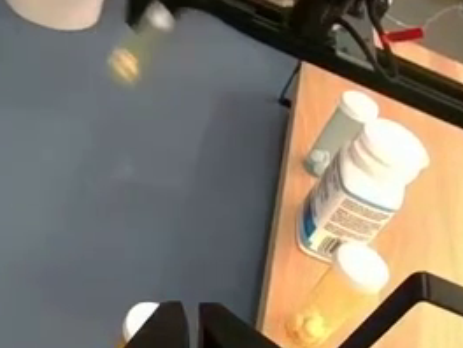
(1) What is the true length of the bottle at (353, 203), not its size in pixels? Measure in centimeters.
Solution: 9.0cm.
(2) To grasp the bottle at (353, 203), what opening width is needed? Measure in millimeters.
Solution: 45mm.
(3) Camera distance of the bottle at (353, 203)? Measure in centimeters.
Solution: 32.1cm.
